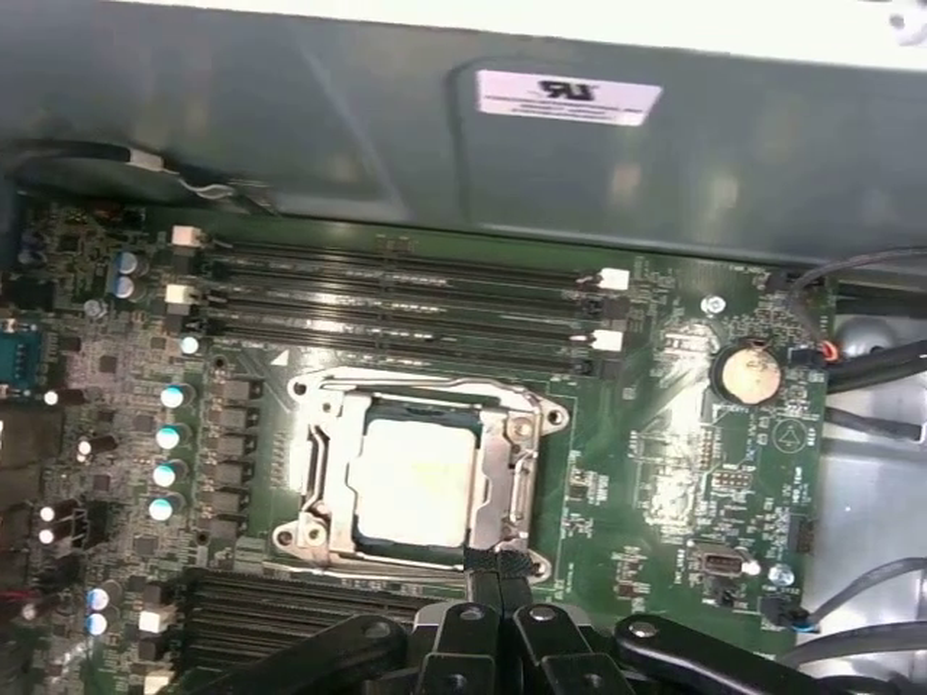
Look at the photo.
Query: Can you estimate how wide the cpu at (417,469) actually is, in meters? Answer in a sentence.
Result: The cpu at (417,469) is roughly 0.044 meters across.
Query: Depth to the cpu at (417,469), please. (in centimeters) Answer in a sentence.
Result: Along the camera's viewing axis, the cpu at (417,469) is 20.5 centimeters out.
